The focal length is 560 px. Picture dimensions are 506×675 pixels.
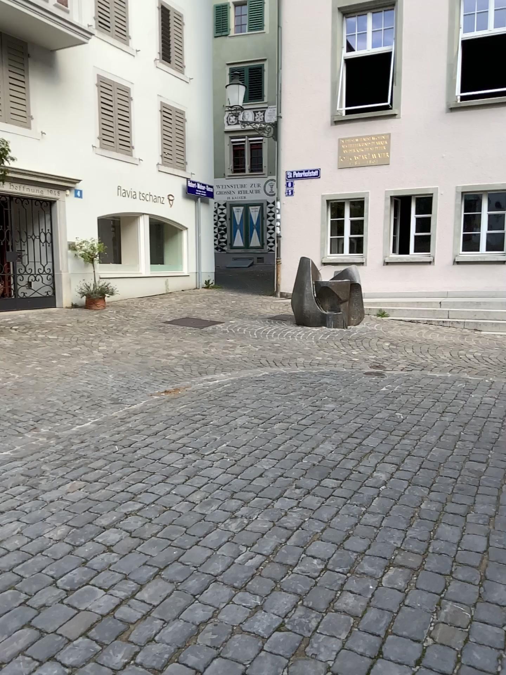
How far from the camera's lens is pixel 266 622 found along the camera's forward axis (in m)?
2.12

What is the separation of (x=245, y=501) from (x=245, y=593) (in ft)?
2.82

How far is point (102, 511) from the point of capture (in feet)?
9.94

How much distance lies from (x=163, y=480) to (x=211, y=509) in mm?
509

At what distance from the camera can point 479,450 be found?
12.9ft

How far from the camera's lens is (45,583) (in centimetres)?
238

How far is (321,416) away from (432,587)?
8.01ft

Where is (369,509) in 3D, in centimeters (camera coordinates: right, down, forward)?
(63, 94, 305)

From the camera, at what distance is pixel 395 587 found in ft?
7.70

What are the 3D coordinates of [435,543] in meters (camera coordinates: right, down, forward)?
(0.87, 1.00, 2.70)

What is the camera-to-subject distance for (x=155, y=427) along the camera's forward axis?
14.6 feet

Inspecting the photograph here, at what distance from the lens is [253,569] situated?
2469mm

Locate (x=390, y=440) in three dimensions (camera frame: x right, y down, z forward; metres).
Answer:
(1.01, 0.78, 4.17)

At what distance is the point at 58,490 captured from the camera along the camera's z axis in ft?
10.8

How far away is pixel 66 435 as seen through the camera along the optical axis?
4.27 m

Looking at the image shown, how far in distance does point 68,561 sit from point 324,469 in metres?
1.69
